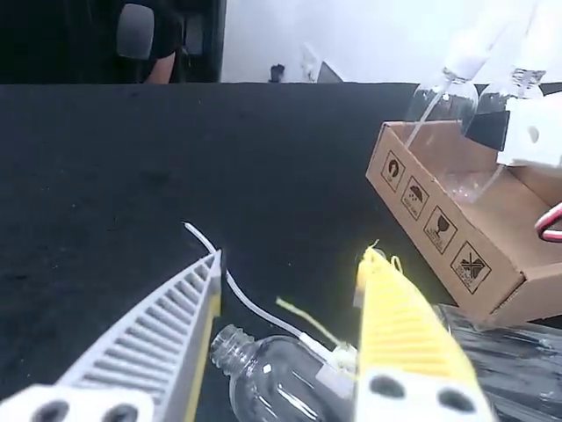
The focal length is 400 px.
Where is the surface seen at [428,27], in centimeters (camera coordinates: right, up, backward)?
(39.4, 44.0, -99.4)

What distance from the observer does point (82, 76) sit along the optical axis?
2.217ft

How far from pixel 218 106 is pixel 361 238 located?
20.9cm

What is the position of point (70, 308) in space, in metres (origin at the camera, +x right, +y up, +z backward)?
(-0.109, -0.056, -0.218)

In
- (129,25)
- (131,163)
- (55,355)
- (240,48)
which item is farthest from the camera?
(240,48)

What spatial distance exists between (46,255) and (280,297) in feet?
0.474

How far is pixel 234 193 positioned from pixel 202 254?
0.067 m

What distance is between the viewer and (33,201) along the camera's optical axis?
276 mm

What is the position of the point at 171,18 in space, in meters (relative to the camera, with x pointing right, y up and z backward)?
(-0.248, 0.468, -1.008)

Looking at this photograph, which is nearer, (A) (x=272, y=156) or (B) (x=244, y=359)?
(B) (x=244, y=359)

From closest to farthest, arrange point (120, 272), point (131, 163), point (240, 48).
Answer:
point (120, 272)
point (131, 163)
point (240, 48)

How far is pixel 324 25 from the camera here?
1.491 meters

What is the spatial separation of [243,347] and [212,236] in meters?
0.090

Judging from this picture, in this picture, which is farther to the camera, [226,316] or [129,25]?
[129,25]

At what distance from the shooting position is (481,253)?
0.235 m

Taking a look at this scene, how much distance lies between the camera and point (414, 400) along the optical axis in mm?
74

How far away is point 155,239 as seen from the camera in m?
0.264

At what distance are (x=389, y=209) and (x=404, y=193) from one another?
0.087 ft

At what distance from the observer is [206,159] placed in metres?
0.341

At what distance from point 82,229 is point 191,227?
0.070 meters

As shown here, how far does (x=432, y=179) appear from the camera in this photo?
27.0 centimetres

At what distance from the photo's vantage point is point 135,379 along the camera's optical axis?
7.8 cm

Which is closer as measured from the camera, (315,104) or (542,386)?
(542,386)
